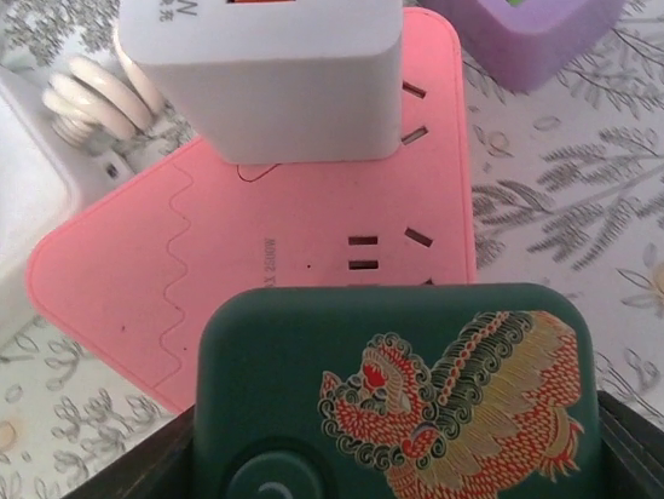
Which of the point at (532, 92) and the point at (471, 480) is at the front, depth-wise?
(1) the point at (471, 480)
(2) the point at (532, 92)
(1) the point at (471, 480)
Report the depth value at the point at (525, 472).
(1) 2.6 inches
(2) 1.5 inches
(1) 2.6 inches
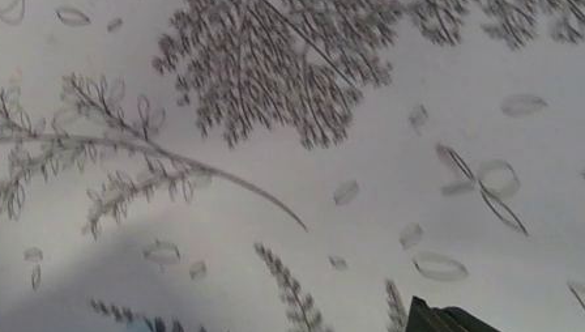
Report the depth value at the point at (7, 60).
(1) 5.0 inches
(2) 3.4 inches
(1) 5.0 inches
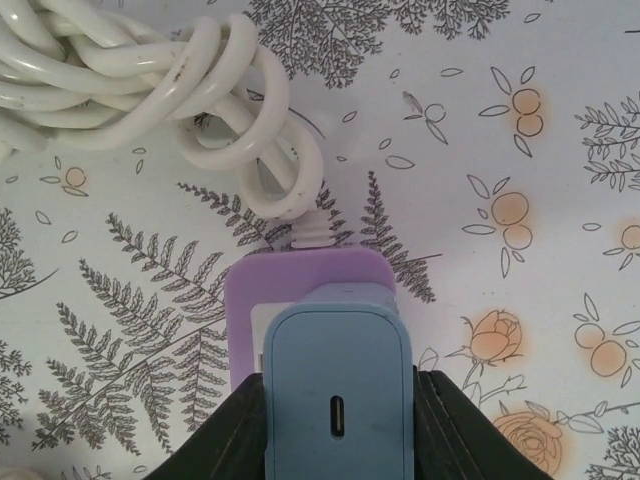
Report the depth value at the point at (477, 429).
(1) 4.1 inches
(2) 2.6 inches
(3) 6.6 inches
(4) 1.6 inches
(2) 2.6 inches
